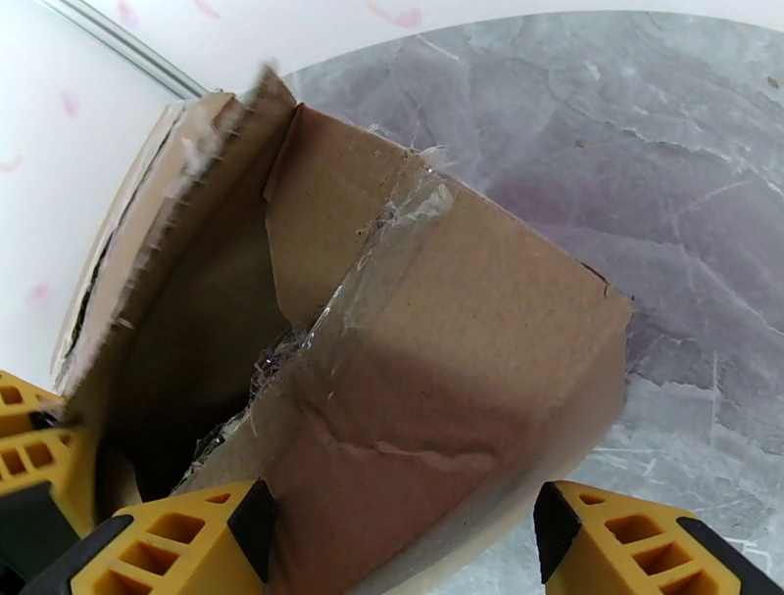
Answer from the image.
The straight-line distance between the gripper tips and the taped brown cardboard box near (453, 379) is 3.8 cm.
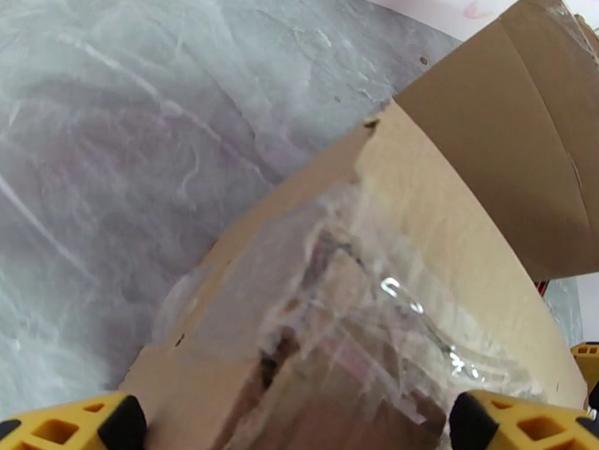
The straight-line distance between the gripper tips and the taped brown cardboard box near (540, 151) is 28.5 cm.
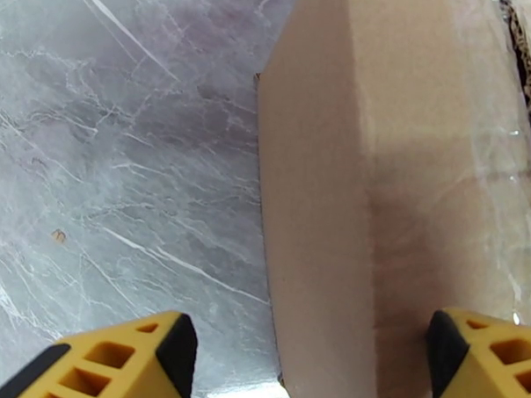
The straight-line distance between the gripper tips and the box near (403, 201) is 4.1 cm.
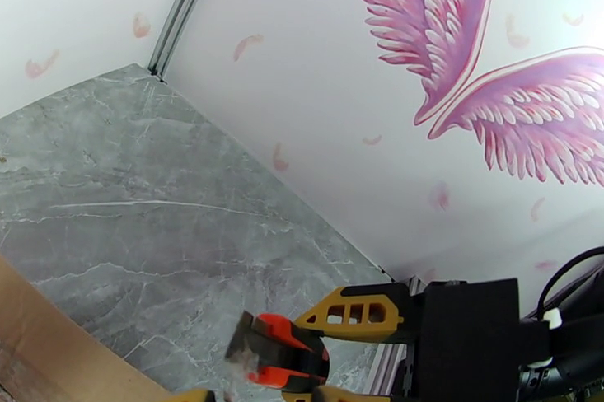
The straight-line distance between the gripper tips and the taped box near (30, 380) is 14.6 cm.
